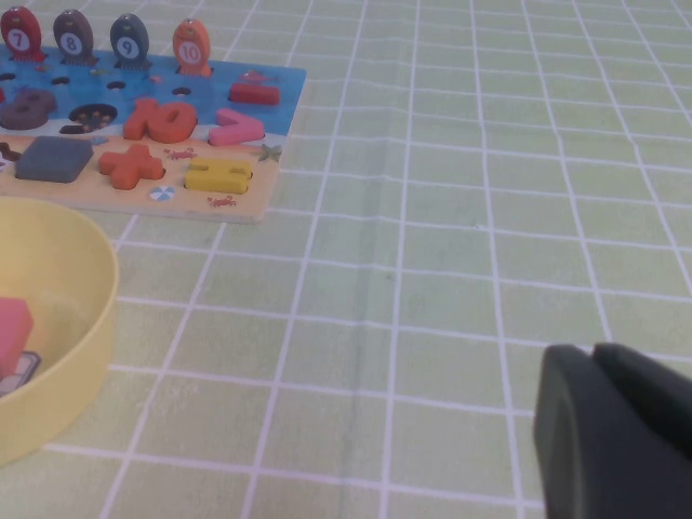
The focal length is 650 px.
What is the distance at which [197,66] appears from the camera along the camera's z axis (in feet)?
1.530

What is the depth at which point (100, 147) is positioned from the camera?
39.4 cm

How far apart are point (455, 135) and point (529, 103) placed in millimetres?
78

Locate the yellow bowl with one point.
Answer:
[91, 314]

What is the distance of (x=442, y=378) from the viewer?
0.281 meters

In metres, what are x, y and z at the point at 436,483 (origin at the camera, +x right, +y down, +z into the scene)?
(0.037, 0.081, 0.243)

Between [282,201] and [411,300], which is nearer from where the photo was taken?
[411,300]

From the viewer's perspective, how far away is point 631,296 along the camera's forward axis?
0.325 metres

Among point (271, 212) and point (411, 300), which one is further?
point (271, 212)

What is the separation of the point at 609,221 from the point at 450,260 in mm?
102

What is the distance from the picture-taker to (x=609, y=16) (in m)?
0.606

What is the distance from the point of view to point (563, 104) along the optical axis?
1.554 ft

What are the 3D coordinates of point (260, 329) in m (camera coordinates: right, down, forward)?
(-0.035, 0.028, 0.298)

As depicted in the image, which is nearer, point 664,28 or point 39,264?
point 39,264

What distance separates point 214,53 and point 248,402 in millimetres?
336

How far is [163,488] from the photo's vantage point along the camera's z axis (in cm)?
23.7

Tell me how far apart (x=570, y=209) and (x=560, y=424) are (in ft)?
0.970

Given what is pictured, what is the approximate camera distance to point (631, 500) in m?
0.068
